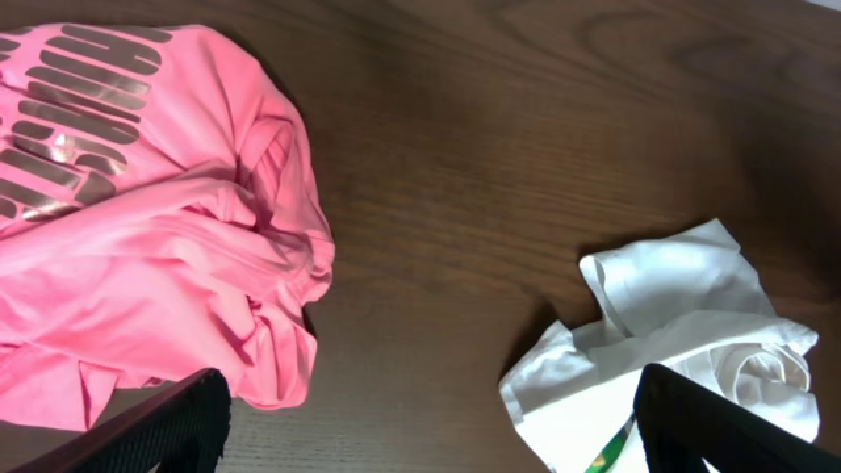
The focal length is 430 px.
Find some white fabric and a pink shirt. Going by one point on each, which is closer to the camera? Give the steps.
White fabric: pixel (690, 321), depth ≈ 33.1 cm
Pink shirt: pixel (159, 283), depth ≈ 24.3 cm
Comparison: 24.3 < 33.1
Closer to the camera: pink shirt
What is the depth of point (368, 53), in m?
0.339
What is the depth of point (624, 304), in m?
0.355
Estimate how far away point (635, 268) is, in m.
0.357
